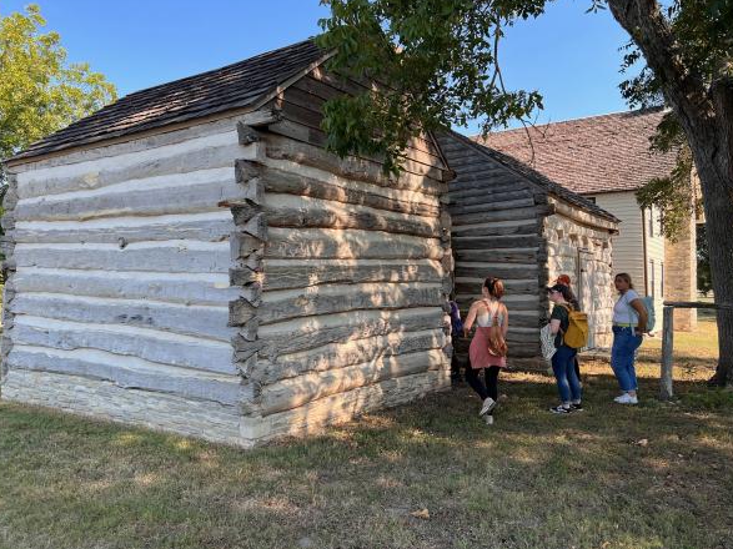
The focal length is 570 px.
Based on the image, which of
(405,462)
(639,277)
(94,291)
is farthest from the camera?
(639,277)

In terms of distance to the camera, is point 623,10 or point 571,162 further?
point 571,162

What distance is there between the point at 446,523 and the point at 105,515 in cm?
250

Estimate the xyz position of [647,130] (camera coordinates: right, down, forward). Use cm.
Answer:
(1079, -554, 2174)

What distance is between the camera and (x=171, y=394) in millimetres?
6613

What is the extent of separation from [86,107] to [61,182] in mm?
17408

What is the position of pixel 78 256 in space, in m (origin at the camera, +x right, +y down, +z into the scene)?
(-3.90, -0.25, 7.71)

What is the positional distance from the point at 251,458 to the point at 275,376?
93cm

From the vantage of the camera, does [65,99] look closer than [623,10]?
No

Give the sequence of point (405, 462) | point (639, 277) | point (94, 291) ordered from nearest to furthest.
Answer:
1. point (405, 462)
2. point (94, 291)
3. point (639, 277)

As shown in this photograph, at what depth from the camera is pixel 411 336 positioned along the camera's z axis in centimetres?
852

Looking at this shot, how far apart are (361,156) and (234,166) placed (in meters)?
2.09

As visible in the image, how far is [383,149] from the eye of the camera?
690 centimetres

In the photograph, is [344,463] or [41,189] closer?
[344,463]

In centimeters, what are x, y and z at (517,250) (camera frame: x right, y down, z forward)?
(320, -52, 1205)

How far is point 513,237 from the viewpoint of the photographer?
12.1 m

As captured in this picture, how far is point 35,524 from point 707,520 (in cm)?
484

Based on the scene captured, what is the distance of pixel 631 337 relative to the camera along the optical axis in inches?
305

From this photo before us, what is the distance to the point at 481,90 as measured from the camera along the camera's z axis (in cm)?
725

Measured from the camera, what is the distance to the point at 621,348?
7.83 metres

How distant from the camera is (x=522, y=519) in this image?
418 centimetres

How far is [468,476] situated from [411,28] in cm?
434

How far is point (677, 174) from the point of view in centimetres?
1292
